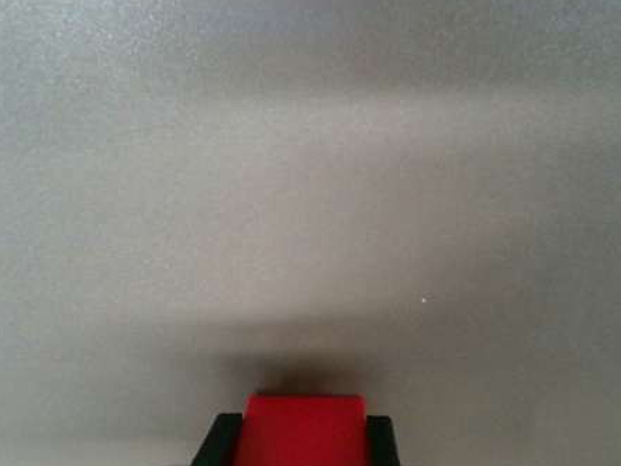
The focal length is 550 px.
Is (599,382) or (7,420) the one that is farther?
(7,420)

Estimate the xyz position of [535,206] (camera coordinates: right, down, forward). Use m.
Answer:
(0.055, -0.007, 0.131)

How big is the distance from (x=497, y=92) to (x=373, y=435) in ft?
0.301

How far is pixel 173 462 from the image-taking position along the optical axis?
0.175 meters

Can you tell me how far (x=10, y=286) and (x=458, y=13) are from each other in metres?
0.136

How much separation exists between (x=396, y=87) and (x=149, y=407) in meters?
0.118

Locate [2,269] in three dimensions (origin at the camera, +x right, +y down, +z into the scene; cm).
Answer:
(-8.5, 1.0, 15.3)

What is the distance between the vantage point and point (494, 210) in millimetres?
132

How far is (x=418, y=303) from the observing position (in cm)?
14.4

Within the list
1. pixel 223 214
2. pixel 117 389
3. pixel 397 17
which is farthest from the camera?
pixel 117 389

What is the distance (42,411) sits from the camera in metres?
0.172

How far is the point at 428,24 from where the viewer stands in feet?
0.389

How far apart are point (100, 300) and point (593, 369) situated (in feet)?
0.456

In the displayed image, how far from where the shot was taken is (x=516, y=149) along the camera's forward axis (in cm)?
12.6

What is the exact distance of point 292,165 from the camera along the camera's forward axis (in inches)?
5.27

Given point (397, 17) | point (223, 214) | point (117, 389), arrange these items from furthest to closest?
point (117, 389), point (223, 214), point (397, 17)

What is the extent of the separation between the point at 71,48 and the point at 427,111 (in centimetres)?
8.2

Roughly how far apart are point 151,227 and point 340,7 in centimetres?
7.1

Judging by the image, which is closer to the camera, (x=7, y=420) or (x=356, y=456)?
(x=356, y=456)

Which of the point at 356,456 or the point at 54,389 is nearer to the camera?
the point at 356,456

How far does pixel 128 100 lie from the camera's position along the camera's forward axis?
0.132 m

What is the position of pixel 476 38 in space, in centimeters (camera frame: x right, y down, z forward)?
(3.6, -4.2, 11.8)

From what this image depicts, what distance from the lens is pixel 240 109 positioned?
13.0 centimetres
